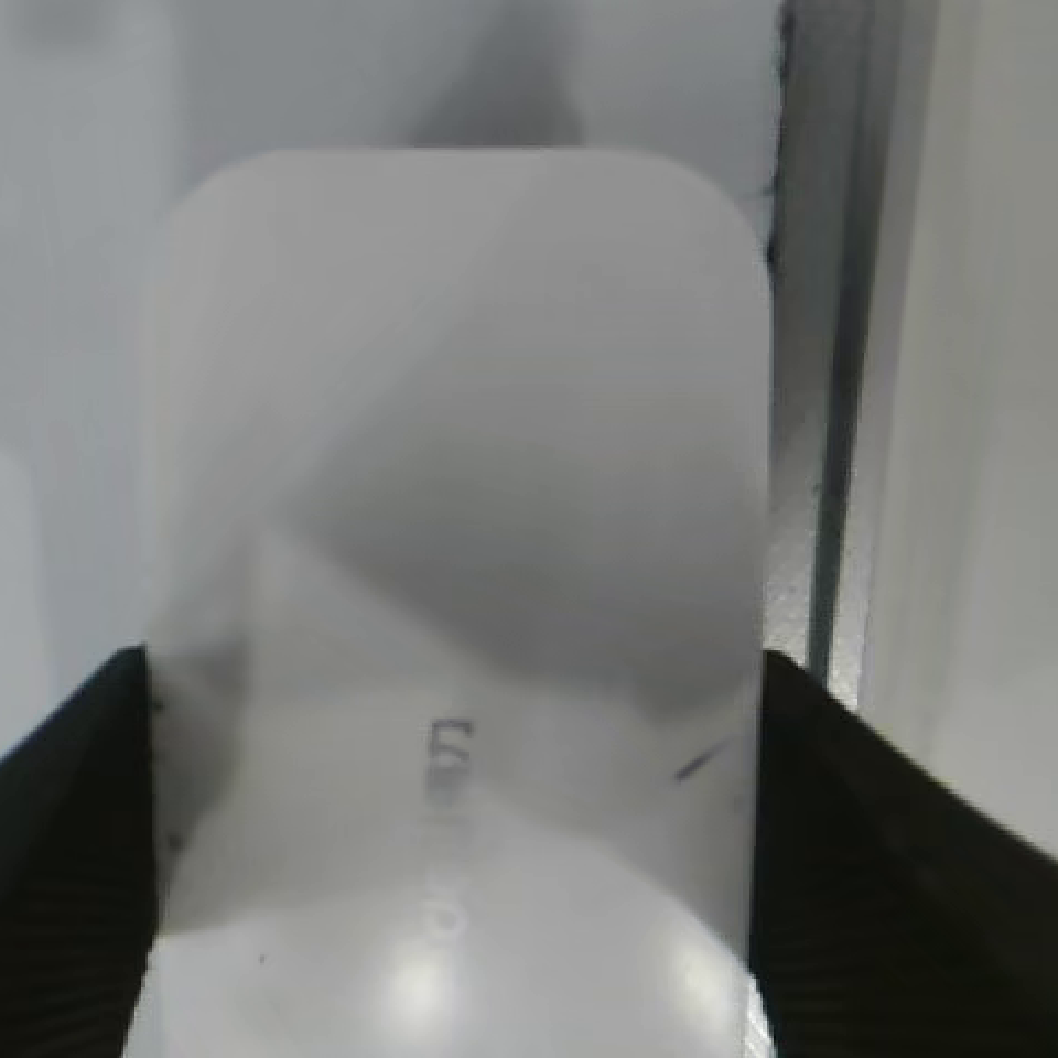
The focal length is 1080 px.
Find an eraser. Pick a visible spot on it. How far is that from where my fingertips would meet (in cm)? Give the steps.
Where the fingertips would meet: at (446, 715), depth ≈ 12.1 cm
Eraser: at (466, 510), depth ≈ 10.2 cm
Forward = object depth - fingertip depth = 10.2 - 12.1 = -1.9 cm
Right of the fingertips ≈ 0.2 cm
Down from the fingertips ≈ -2.3 cm
Distance = √(forward² + right² + down²) = √((-1.9)² + 0.2² + (-2.3)²) = 3.0 cm
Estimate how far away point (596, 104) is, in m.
0.141
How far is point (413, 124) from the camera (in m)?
0.142
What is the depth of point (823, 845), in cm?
8.9
